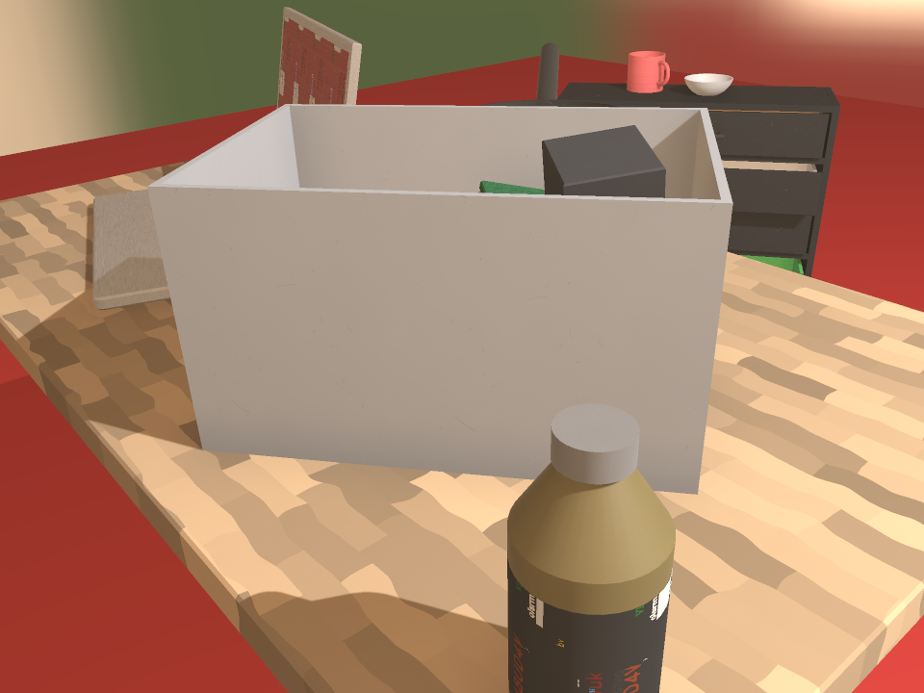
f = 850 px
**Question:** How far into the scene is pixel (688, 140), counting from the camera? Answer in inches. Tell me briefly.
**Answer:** Approximately 22.8 inches.

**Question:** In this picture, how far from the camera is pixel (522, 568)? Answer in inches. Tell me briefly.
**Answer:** 11.8 inches or so.

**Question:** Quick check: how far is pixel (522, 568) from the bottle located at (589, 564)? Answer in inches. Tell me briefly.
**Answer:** Estimated: 1.1 inches.

